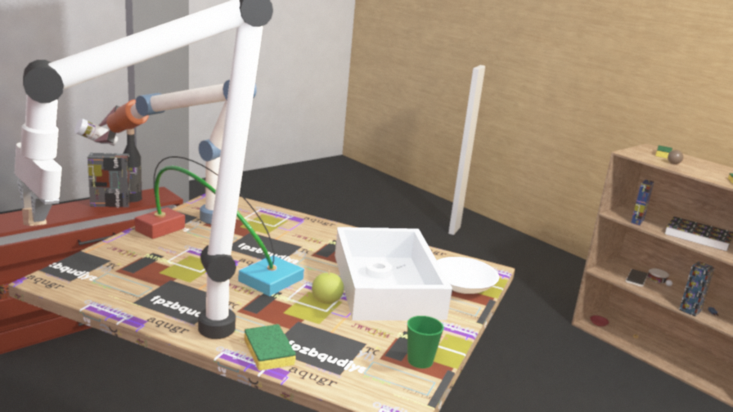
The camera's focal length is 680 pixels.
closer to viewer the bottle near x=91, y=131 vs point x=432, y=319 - Point x=432, y=319
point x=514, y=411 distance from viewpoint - 8 ft
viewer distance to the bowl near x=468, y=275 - 5 ft
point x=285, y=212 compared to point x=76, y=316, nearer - Point x=76, y=316
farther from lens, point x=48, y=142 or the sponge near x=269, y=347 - The sponge near x=269, y=347
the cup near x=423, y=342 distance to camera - 4 ft
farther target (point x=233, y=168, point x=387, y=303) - Point x=387, y=303
